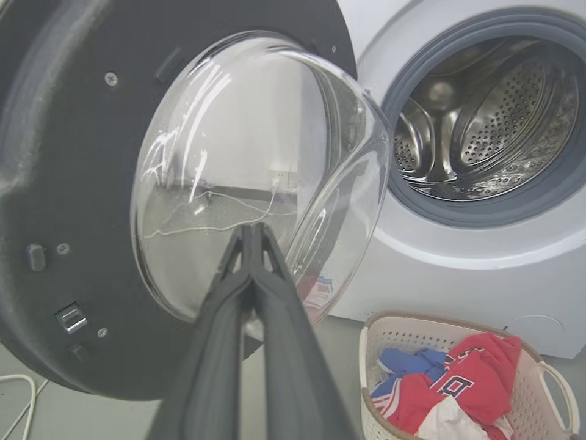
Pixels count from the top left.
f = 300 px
Along the viewing direction, how far away is the surface at (516, 212)?
[A] 207 cm
[B] 54 cm
[C] 28 cm
[D] 106 cm
B
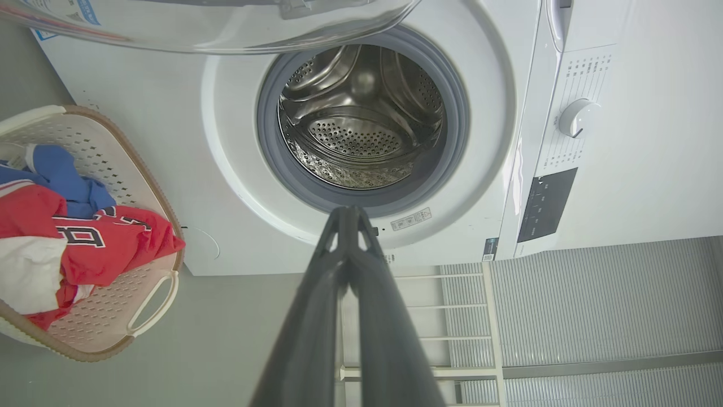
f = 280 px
Along the viewing direction, how far away is the surface at (518, 292)?
[A] 528 cm
[B] 176 cm
[C] 917 cm
[D] 305 cm
B
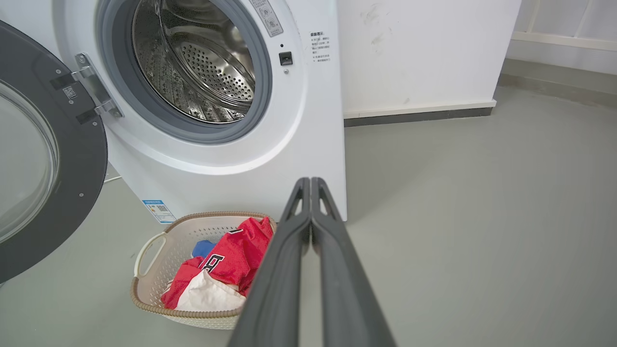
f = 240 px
Along the viewing direction, how far away is the surface at (564, 300)?
[A] 22 cm
[B] 47 cm
B
